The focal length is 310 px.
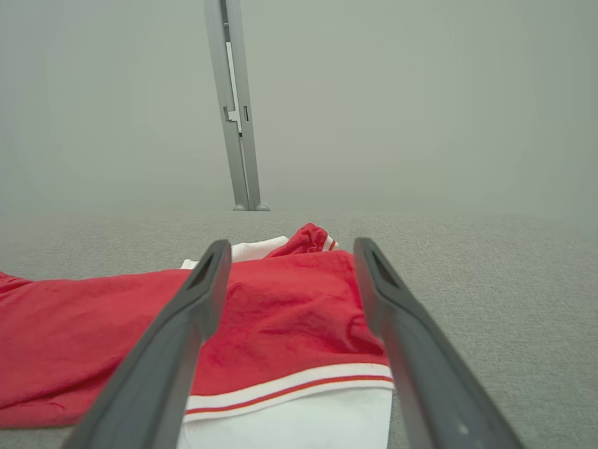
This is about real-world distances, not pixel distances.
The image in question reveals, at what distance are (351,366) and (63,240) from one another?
446mm

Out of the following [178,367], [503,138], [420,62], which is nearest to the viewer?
[178,367]

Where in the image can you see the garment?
(68, 348)

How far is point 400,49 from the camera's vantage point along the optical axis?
2.164ft

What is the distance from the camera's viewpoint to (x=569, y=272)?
0.338 metres

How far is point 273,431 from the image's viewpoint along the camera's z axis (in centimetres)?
19.4

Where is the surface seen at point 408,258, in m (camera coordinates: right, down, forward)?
(0.126, 0.039, 0.362)

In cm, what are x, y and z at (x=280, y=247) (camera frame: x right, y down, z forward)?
(-2.0, 2.4, 32.7)

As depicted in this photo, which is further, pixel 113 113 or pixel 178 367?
pixel 113 113

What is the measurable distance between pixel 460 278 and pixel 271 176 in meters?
0.568

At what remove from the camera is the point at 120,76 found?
719 millimetres

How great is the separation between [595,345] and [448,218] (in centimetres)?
23.8

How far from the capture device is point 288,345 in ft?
0.755

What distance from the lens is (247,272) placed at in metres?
0.272

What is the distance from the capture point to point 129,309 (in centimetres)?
24.8

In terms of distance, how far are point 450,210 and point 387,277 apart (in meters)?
0.815

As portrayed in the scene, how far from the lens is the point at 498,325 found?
27.0 cm
